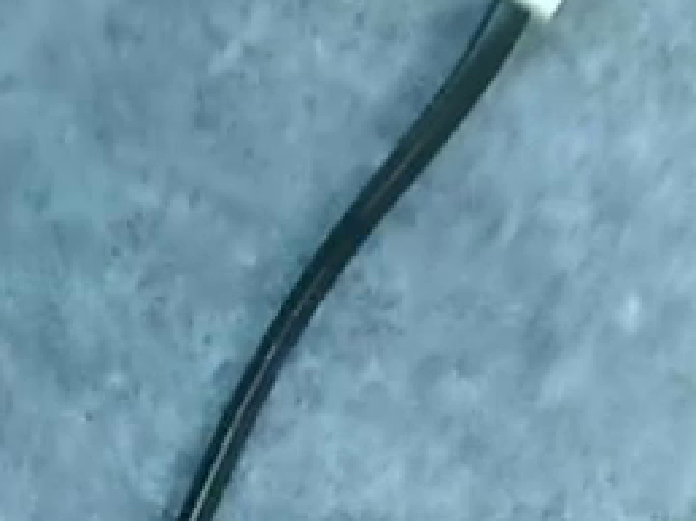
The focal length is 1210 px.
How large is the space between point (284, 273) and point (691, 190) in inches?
2.18

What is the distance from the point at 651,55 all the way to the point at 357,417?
0.061m

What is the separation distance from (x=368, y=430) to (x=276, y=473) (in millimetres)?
14

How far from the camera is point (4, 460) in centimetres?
16.0

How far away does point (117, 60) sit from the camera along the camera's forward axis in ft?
0.526

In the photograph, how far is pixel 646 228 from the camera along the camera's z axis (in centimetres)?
16.4

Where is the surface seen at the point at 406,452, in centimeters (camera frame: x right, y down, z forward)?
(0.8, 2.6, 16.3)

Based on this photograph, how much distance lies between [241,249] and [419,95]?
0.031 m

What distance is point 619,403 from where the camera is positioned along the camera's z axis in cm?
16.5

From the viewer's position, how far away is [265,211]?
0.530 ft

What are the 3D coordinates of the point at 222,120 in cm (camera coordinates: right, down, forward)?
(-1.6, -1.8, 16.1)

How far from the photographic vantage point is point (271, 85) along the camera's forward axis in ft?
0.530

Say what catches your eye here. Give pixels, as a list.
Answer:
- black cord [308,290]

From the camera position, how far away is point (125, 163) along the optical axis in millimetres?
160

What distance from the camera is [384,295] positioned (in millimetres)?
163
